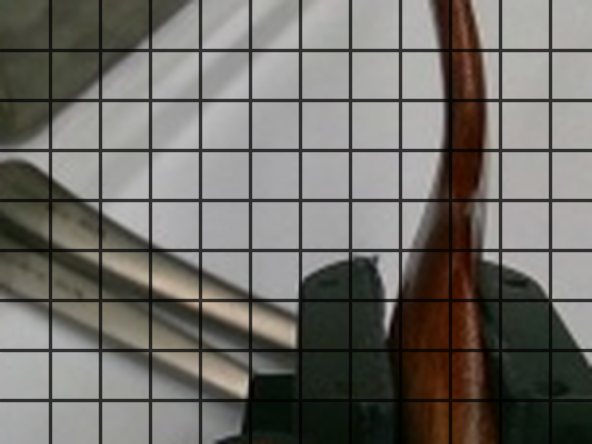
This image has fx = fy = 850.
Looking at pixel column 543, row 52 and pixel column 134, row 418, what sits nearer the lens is pixel column 134, row 418.
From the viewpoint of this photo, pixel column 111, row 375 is 183 mm away.
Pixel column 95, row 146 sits 229 mm from the camera.
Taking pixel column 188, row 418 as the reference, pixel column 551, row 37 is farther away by 86 mm.
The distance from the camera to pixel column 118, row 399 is 179 mm.
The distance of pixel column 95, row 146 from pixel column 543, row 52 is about 135 mm.
